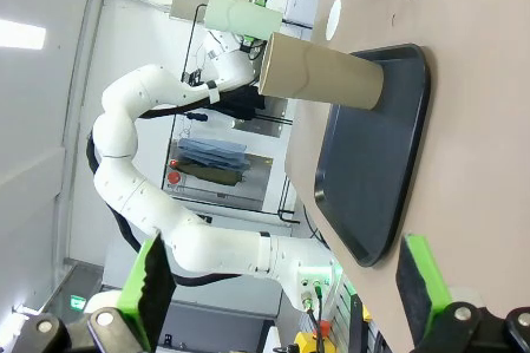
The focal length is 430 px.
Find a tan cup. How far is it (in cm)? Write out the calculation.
Pixel: (300, 69)
Edge pixels: (318, 100), (326, 48)
Span in the image = sqrt((326 - 318)^2 + (100 - 48)^2) = 53 px
True span: about 6.9 cm
Distance from the camera = focal length * true span / span in the image = 430 * 6.9 / 53 = 56.0 cm
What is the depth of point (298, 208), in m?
4.301
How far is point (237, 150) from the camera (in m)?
4.107
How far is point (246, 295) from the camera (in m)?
4.423
